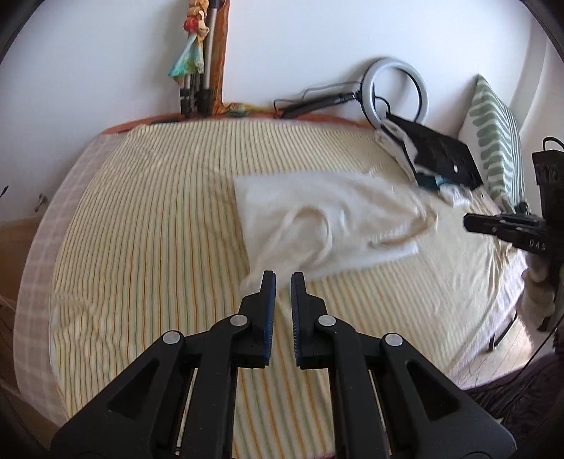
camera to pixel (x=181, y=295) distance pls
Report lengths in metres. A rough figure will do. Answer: 0.18m.
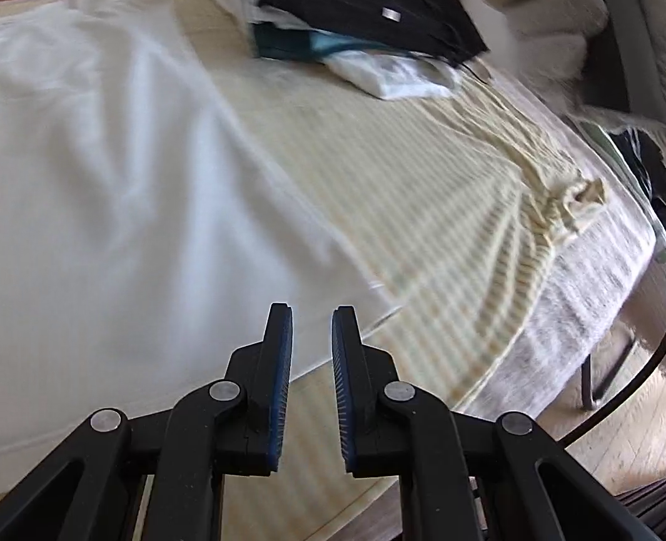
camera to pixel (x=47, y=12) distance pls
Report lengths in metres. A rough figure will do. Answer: 0.24m.
